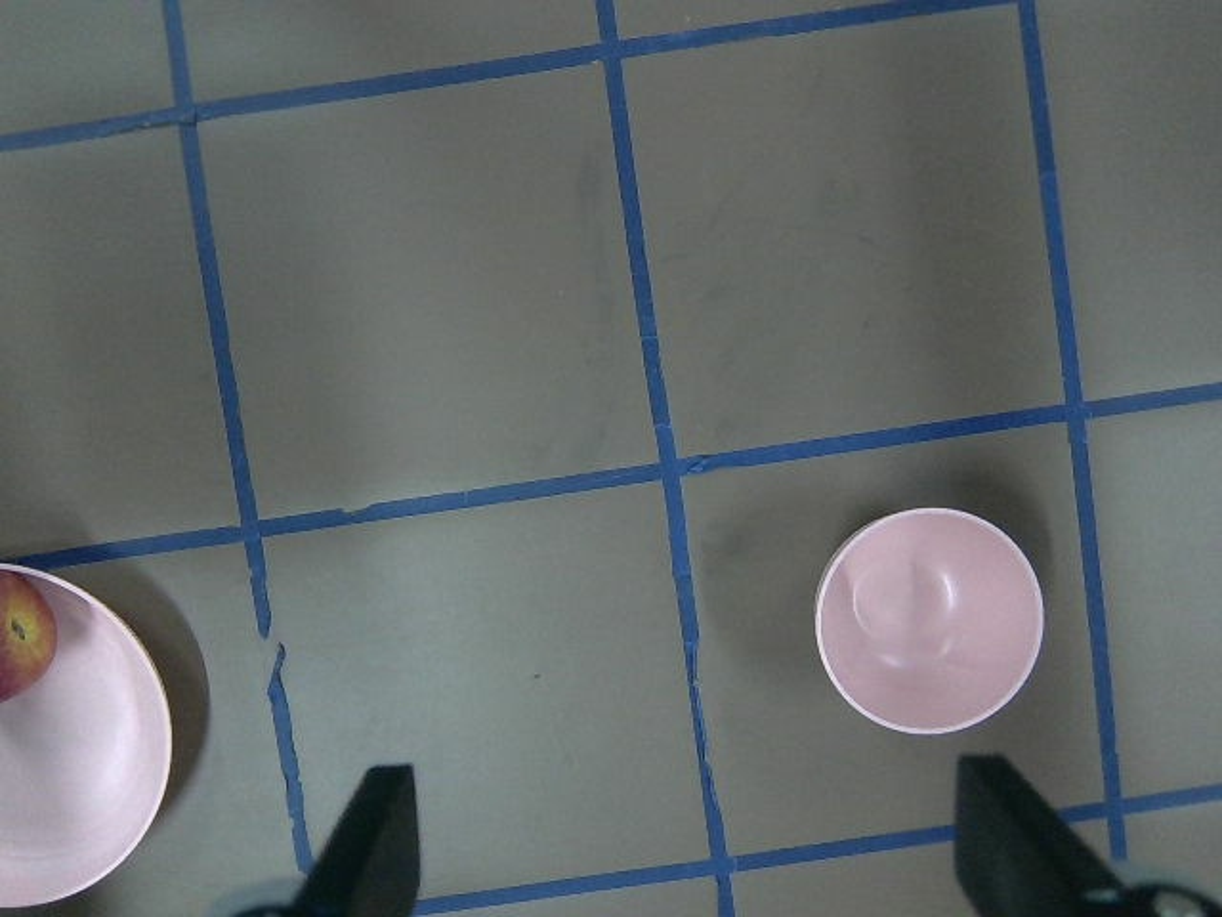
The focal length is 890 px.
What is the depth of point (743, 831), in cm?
52.4
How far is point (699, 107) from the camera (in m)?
0.49
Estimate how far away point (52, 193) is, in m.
0.49
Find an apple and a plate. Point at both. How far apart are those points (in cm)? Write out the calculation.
Apple: pixel (27, 619), depth ≈ 48.0 cm
Plate: pixel (930, 602), depth ≈ 51.3 cm
Gap in the image plane ≈ 50.2 cm
Depth gap = 51.3 - 48.0 = 3.3 cm
Distance = sqrt(gap in the image plane^2 + depth gap^2) = sqrt(50.2^2 + 3.3^2) = 50.3 cm
